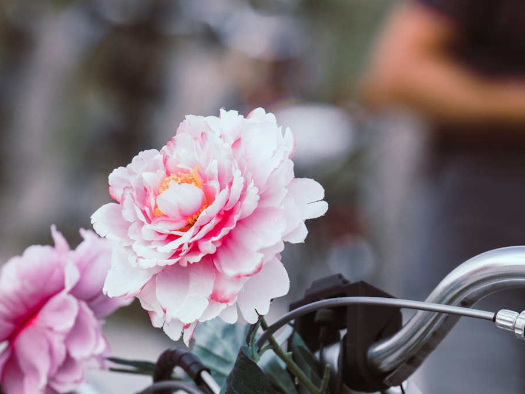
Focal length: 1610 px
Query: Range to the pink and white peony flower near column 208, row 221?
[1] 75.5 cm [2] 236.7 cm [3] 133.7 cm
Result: 1
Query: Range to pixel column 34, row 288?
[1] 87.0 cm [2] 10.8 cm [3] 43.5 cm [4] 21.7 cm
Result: 1
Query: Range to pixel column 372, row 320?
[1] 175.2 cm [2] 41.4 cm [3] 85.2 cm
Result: 3
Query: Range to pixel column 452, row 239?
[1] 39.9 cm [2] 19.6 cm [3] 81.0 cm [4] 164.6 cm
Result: 4
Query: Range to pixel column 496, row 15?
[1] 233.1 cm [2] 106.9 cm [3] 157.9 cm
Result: 3
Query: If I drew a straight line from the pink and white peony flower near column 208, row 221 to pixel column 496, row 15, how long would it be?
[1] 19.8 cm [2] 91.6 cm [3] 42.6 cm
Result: 2
